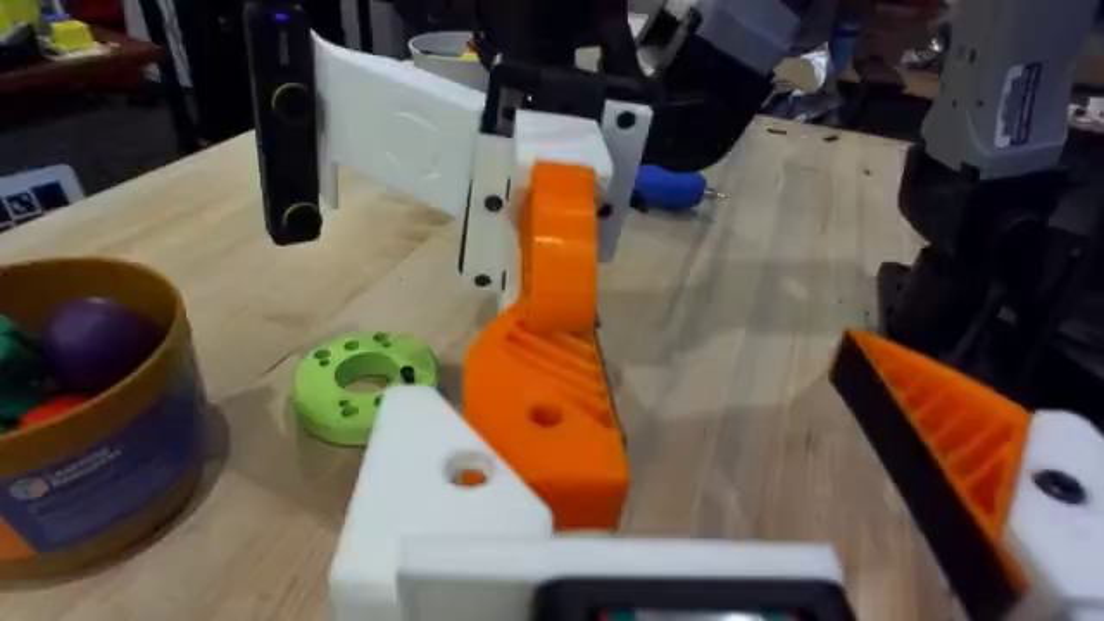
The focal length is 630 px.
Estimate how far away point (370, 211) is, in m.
0.601
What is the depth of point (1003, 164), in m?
0.370
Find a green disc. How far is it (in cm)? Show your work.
Position in the image: (388, 359)
Endpoints: (304, 425), (410, 337)
Size in the image = sqrt((410 - 304)**2 + (425 - 337)**2) = 138 px
Actual size ~ 8.6 cm
Depth = focal length * actual size / size in the image = 630 * 8.6 / 138 = 39.3 cm
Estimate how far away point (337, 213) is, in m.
0.594
